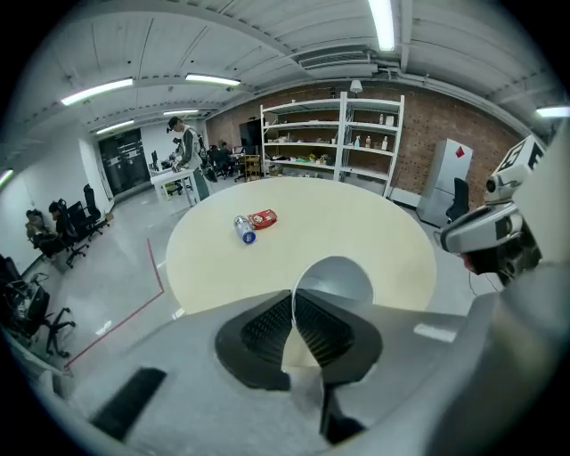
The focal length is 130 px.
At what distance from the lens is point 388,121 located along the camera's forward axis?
166.6 cm

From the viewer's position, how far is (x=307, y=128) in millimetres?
2843

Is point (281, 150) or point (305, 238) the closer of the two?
point (305, 238)

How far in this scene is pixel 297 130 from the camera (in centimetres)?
301.1

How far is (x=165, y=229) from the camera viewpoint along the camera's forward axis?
166.9cm

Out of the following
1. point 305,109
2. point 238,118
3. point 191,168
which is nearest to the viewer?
point 191,168

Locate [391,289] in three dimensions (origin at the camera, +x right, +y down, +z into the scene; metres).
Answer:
(0.211, 0.133, 0.222)

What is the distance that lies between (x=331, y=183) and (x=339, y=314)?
900 mm

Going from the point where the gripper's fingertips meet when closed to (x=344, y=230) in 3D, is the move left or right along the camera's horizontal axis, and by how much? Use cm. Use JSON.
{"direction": "right", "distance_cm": 16.3}

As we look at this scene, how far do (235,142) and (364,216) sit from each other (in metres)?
5.689

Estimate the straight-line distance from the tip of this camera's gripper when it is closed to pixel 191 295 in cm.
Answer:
24.1

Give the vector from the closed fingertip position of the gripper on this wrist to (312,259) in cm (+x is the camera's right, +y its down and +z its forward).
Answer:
(4.5, 2.5, 19.1)

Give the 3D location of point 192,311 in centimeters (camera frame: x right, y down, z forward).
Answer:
(-17.2, 15.4, 18.6)

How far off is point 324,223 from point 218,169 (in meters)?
4.654

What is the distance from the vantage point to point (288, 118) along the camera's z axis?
3.024 metres

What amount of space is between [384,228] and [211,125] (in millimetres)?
7588

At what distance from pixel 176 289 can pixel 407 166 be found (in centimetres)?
344.5

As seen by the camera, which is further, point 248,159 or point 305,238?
point 248,159

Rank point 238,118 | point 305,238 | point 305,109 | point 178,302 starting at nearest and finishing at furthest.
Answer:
point 178,302, point 305,238, point 305,109, point 238,118

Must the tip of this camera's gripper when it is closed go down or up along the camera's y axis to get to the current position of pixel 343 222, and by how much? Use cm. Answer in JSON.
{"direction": "up", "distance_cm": 6.5}

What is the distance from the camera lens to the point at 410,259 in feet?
0.938

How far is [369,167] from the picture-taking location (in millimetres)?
2516

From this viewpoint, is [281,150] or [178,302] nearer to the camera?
[178,302]

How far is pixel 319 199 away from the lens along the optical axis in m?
0.610

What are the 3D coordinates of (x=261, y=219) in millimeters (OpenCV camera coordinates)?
(-86, -19, 411)

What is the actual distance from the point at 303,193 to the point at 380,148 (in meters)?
2.235

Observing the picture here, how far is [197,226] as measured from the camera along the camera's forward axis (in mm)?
415
